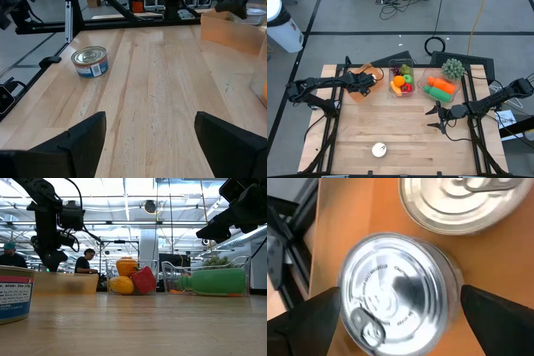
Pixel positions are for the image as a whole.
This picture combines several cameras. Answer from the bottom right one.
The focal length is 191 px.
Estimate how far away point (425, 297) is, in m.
0.11
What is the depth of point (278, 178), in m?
1.64
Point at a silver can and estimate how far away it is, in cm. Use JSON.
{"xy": [395, 295], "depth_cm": 11.7}
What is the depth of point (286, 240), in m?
0.26
